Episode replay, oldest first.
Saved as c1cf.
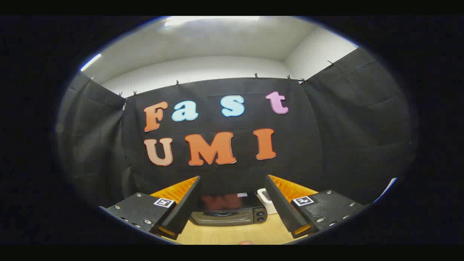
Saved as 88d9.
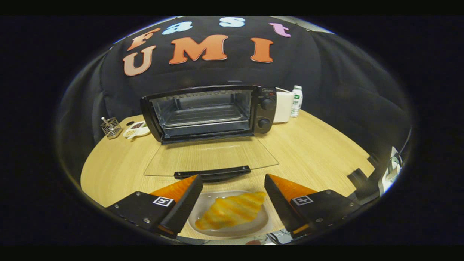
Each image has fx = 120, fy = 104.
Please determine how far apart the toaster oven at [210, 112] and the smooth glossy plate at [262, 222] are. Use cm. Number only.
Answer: 38.0
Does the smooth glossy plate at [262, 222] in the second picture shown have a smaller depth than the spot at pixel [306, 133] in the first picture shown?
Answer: Yep.
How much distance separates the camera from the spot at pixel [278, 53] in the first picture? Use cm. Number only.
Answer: 174.4
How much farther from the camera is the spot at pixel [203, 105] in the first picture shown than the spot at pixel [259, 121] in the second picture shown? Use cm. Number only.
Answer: 69.4
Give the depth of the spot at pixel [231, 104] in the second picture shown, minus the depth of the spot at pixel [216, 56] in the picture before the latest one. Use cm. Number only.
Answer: -130.4
